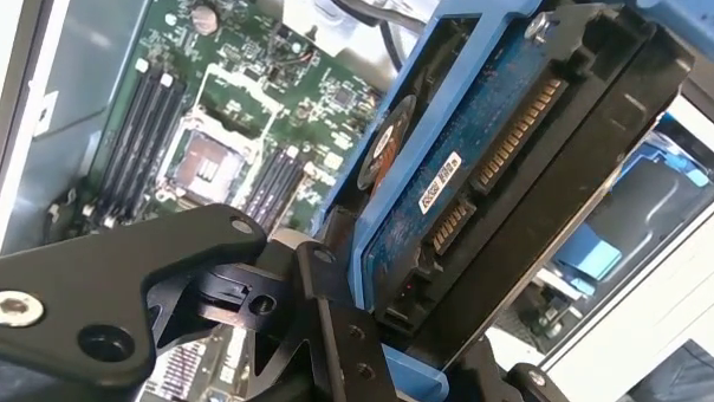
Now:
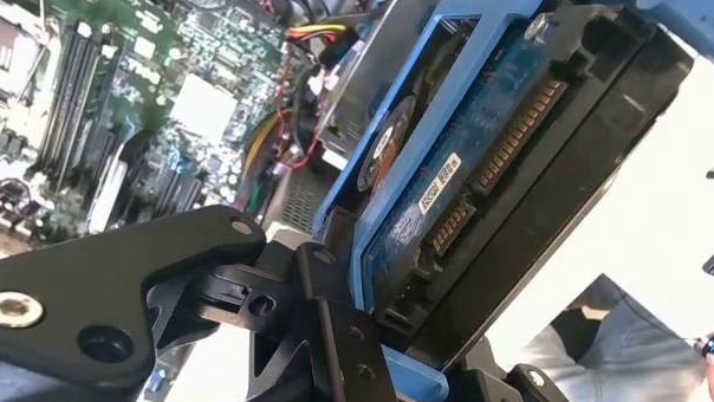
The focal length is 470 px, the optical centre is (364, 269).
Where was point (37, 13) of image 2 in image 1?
[248, 135]
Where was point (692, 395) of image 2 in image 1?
out of view
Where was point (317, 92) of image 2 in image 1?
hidden
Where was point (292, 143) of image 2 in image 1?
hidden
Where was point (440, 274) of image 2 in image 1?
moved
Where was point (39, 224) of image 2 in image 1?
hidden
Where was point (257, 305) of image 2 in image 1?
on the gripper
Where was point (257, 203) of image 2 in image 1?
hidden
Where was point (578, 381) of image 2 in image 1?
out of view
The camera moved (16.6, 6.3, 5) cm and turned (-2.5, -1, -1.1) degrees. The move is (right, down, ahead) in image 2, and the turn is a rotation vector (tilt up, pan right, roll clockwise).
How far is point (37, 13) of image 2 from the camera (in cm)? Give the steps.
Same point in image 1: (248, 135)
Lens distortion: small
Without the rotation = (248, 135) rotated by (2.5, 1, 1.1) degrees = (258, 111)
Disparity in x = 258 - 37 = 221 px
Pixels from centre = 258 - 364 = -106 px
Depth = (focal length * move right - pixels from centre * move ahead) / disparity = (470 * 16.6 - (-106) * 5) / 221 = (7802 - (-530)) / 221 = 8332 / 221 = 37.7 cm
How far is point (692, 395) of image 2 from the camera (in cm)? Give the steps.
Same point in image 1: out of view, so can't triangulate
Depth ≈ 101.7 cm
